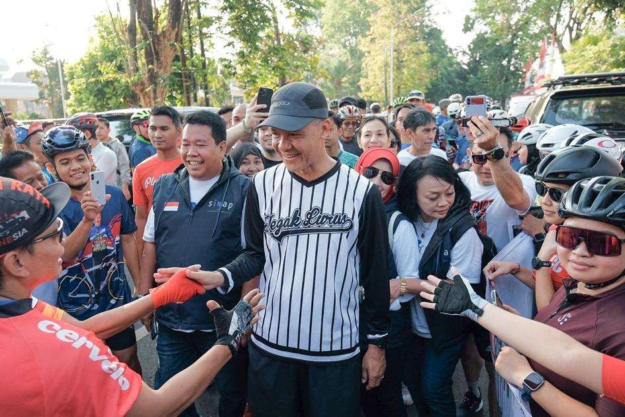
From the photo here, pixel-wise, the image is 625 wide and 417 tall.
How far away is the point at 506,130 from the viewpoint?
437 centimetres

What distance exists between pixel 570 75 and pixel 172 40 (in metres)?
9.15

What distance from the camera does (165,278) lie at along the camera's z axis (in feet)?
8.74

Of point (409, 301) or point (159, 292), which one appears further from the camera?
point (409, 301)

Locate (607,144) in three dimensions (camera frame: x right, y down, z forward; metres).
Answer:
(2.04, -0.44, 3.21)

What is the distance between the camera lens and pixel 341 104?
27.1ft

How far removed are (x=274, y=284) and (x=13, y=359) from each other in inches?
51.5

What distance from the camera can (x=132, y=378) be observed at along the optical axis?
5.55ft

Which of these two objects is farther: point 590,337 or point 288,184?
point 288,184

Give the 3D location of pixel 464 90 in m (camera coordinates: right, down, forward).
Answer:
(17.35, -13.45, 52.91)

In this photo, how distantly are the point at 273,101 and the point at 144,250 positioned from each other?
1.60 metres

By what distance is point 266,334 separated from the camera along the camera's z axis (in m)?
2.54

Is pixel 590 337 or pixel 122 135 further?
pixel 122 135

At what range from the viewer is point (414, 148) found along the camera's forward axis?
17.6ft

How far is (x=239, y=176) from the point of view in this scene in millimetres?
3377

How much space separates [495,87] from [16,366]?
55.9 metres

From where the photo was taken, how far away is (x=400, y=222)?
10.2 feet

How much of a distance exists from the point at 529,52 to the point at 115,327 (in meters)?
48.9

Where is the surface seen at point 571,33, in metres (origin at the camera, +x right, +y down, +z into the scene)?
(13.30, -8.97, 23.78)

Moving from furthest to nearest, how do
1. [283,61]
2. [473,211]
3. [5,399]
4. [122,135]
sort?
1. [283,61]
2. [122,135]
3. [473,211]
4. [5,399]

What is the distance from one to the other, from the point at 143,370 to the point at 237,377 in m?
1.64

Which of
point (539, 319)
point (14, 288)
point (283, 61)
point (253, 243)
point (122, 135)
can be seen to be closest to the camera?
point (14, 288)

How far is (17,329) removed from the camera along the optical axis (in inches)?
58.9
